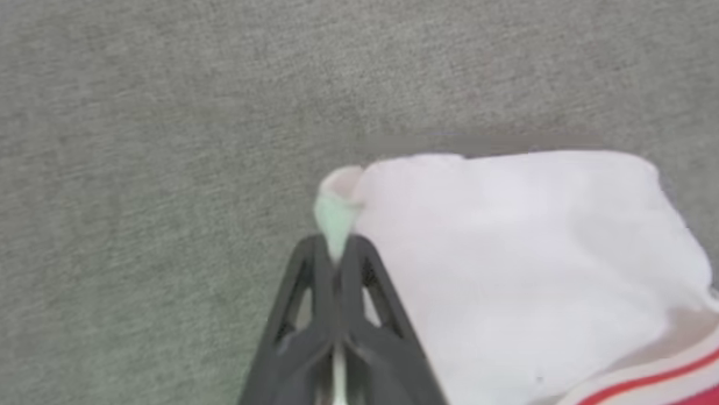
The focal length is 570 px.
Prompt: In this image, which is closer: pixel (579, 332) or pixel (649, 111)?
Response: Pixel (579, 332)

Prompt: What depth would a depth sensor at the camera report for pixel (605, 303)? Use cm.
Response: 15.5 centimeters

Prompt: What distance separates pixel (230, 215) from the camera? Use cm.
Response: 16.8 centimeters

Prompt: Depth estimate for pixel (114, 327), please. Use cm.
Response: 16.3 centimeters

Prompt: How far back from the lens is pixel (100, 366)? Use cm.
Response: 16.2 centimeters

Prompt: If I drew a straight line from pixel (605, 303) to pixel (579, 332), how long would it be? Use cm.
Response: 1.0 centimeters

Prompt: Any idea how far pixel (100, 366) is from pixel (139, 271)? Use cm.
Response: 2.8 centimeters

